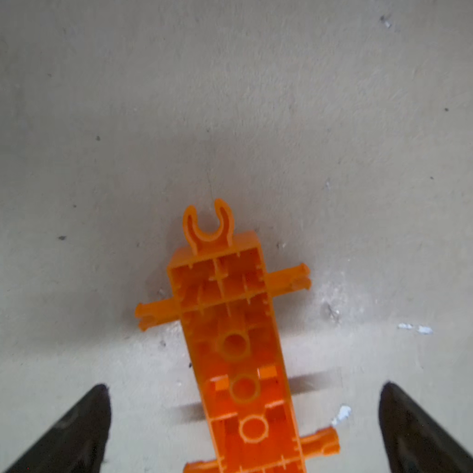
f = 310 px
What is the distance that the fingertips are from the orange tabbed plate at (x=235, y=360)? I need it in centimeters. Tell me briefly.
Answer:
Right now, the orange tabbed plate at (x=235, y=360) is 1.5 cm from the gripper tips.
